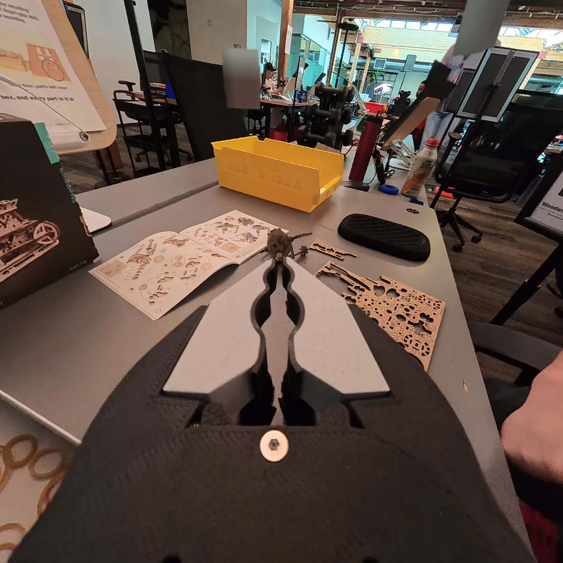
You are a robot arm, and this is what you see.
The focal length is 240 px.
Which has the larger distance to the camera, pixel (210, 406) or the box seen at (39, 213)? The box seen at (39, 213).
